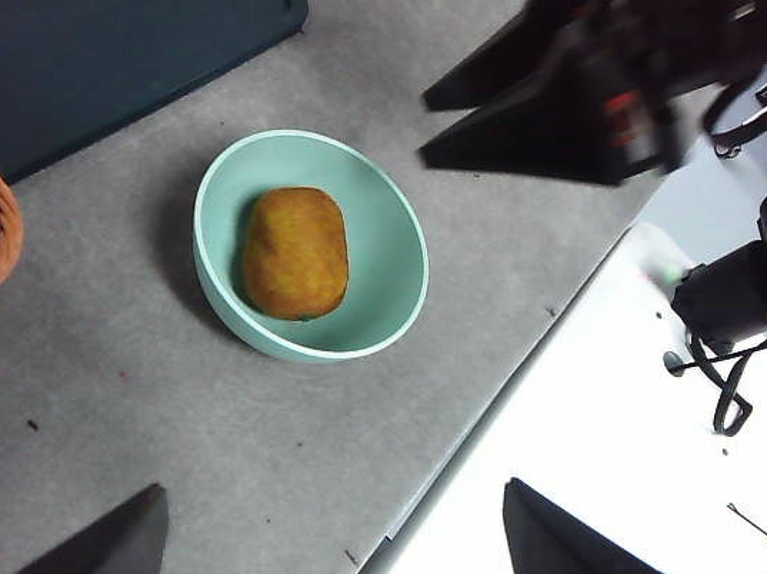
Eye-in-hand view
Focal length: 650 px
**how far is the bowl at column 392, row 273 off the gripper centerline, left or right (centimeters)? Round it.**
Right: 3 cm

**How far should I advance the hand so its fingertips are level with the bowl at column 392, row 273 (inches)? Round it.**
9 in

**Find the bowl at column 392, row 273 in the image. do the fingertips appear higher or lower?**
Lower

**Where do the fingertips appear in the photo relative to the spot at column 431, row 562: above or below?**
Above

